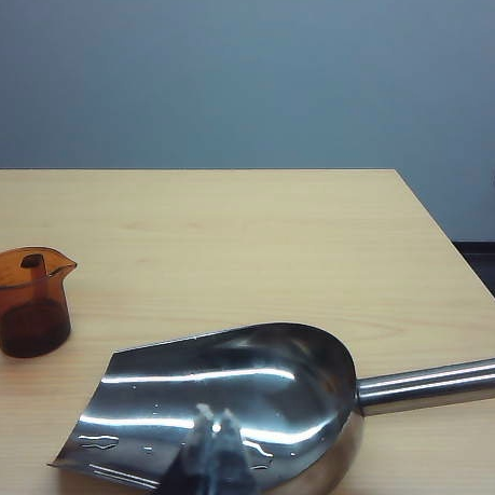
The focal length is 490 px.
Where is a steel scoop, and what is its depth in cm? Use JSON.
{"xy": [286, 381], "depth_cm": 29.2}
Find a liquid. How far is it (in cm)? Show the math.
Position in the image: (30, 330)
Opposite edges: (26, 303), (40, 354)
Apparent size = sqrt((40 - 26)^2 + (354 - 303)^2) = 53 px
Physical size: about 4.0 cm
Depth = focal length * physical size / apparent size = 490 * 4.0 / 53 = 37.0 cm
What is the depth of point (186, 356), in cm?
31.5
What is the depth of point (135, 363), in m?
0.314
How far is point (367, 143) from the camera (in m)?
1.877
